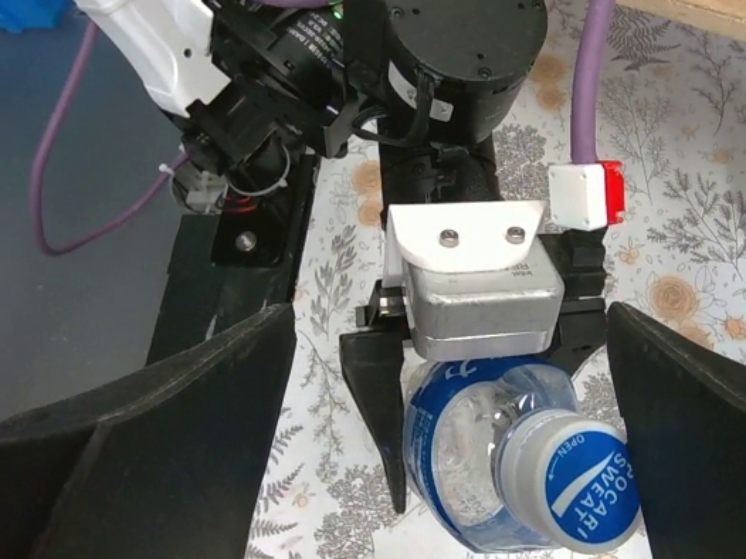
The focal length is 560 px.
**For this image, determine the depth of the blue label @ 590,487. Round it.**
12 cm

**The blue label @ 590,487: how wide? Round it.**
2 cm

